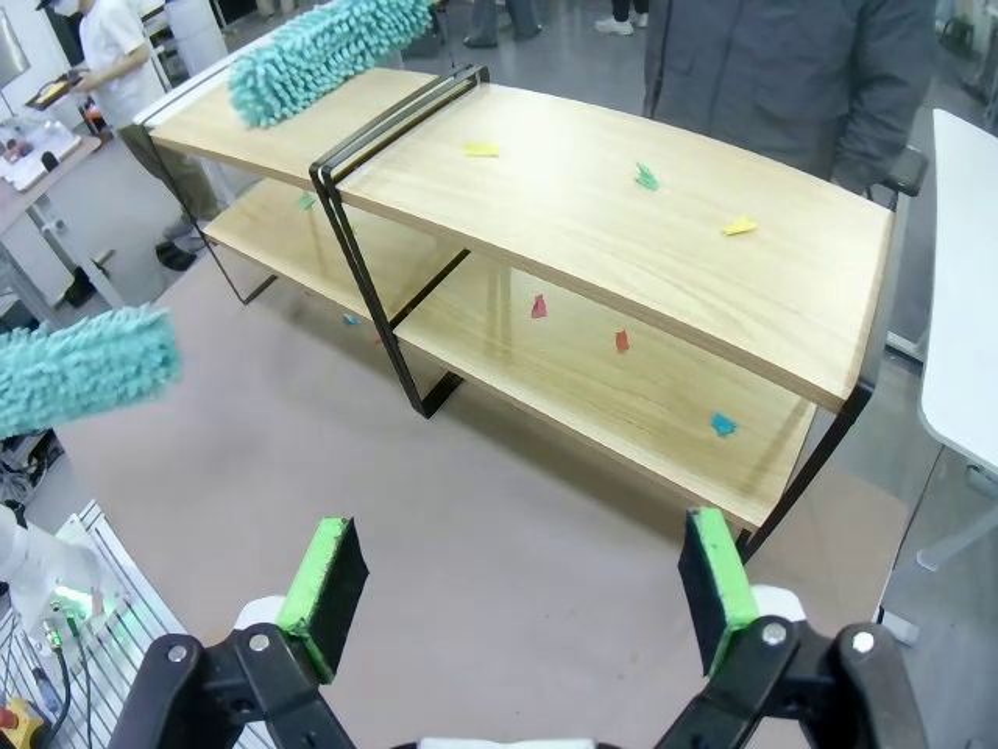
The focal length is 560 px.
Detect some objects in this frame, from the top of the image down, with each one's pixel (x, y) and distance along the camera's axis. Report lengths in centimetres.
- yellow paper scrap: [485, 150]; 42.5 cm
- yellow paper scrap: [743, 223]; 34.9 cm
- white table: [958, 401]; 64.2 cm
- blue paper scrap: [724, 426]; 45.7 cm

